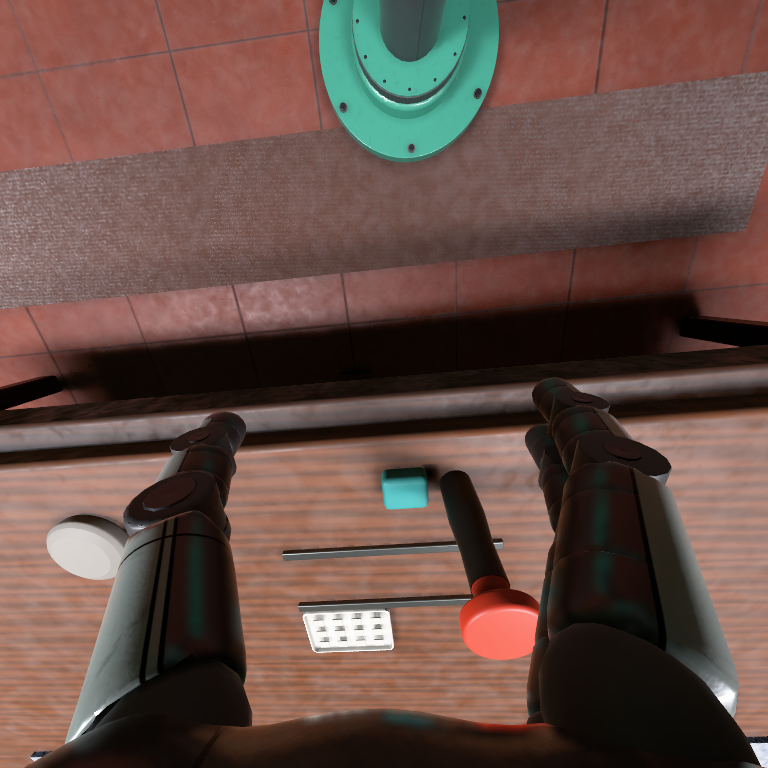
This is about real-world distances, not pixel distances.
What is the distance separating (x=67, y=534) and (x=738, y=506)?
0.96 metres

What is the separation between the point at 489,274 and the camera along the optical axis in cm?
107.0

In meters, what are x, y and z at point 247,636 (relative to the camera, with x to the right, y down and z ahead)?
(-0.255, 0.471, 0.506)

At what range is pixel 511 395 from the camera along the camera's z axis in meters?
0.39

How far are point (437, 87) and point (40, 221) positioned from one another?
1488 millimetres

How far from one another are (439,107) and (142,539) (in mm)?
1238

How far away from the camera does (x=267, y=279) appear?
1.08 metres

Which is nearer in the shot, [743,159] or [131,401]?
[131,401]

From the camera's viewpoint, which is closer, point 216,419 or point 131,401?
point 216,419

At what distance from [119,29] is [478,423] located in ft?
5.17

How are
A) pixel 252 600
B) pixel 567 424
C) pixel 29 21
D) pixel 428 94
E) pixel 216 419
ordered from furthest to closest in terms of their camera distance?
pixel 29 21 → pixel 428 94 → pixel 252 600 → pixel 216 419 → pixel 567 424

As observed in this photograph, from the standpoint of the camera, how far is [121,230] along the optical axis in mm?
1028

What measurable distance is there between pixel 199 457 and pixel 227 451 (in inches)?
0.63

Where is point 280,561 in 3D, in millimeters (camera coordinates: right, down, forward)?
(-167, 286, 437)

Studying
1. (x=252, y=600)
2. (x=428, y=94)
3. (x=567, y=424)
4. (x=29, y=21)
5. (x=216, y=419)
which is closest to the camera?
(x=567, y=424)

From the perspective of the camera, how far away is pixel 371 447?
0.36 m

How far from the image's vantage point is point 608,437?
0.236 feet

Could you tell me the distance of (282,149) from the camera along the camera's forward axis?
3.065 feet

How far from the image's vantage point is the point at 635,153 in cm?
92.2

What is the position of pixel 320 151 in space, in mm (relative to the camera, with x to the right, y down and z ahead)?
(-219, -801, 934)

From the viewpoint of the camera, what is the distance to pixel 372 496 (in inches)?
15.32

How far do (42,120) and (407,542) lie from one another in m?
1.74

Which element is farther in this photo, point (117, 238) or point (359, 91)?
point (117, 238)
